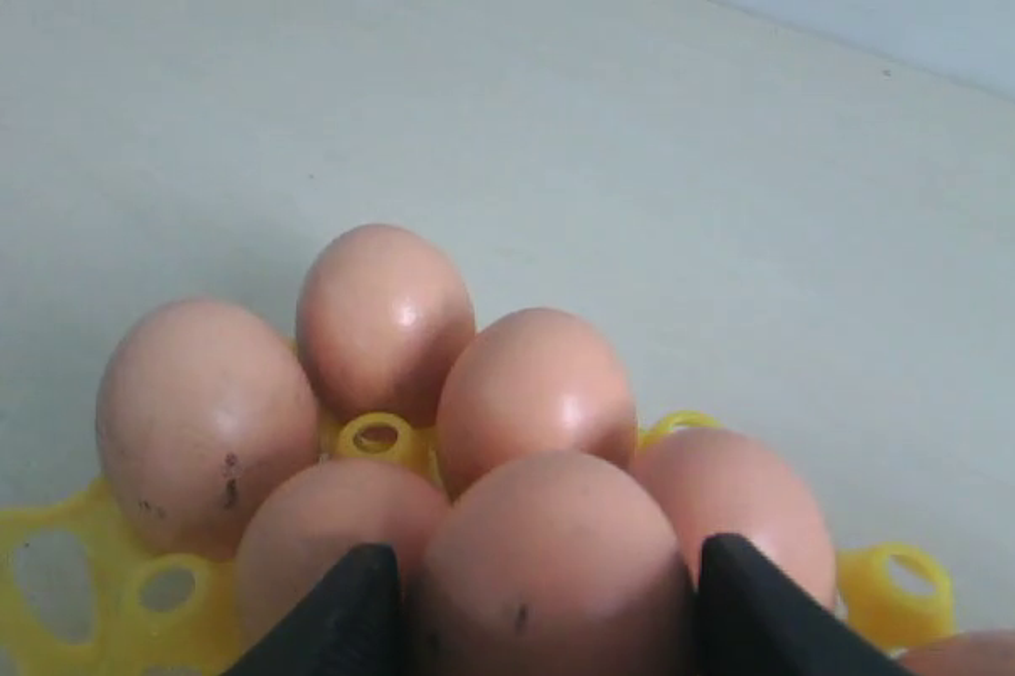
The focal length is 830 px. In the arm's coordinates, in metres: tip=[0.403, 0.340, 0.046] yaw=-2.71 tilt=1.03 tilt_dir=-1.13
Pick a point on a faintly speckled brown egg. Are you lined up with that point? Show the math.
Faintly speckled brown egg: pixel (549, 665)
Going straight down, the gripper lands at: (546, 604)
Gap right in the image ≈ 0.000 m
Gap up in the image ≈ -0.014 m
Image right, in the arm's axes = (cos(yaw), sin(yaw)) = (cos(-2.71), sin(-2.71)) = (-0.908, -0.418)
Image up, in the arm's axes = (-sin(yaw), cos(yaw)) = (0.418, -0.908)
Move = gap right × image right + gap up × image up = 0.000 × (-0.908, -0.418) + (-0.014) × (0.418, -0.908) = (-0.006, 0.013) m
Goal = tip + move = (0.403, 0.340) + (-0.006, 0.013) = (0.397, 0.353) m
Length of the move = √((-0.006)² + 0.013²) = 0.014 m
Lined up (within 0.02 m)? 0.014 < 0.02, so yes
